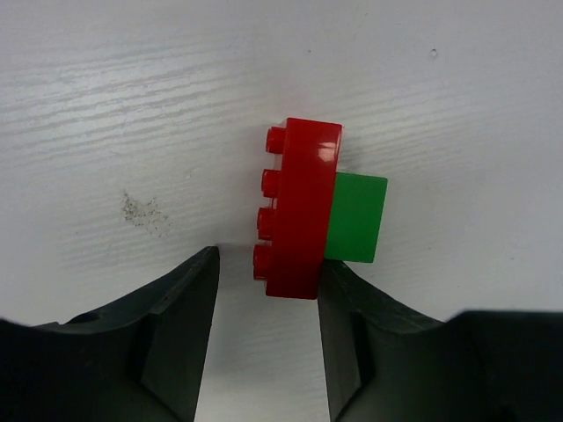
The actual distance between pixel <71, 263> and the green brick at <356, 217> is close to 0.117 metres.
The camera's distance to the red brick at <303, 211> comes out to 0.119 metres.
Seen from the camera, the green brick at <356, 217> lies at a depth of 0.120 metres.
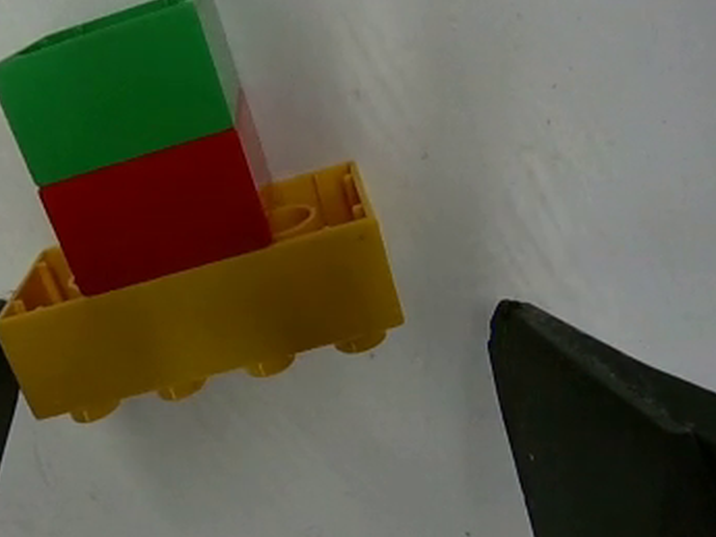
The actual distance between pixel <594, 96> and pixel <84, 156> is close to 0.091 metres.
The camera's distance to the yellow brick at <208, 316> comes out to 0.121 metres.
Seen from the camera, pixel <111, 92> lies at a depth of 0.107 metres.
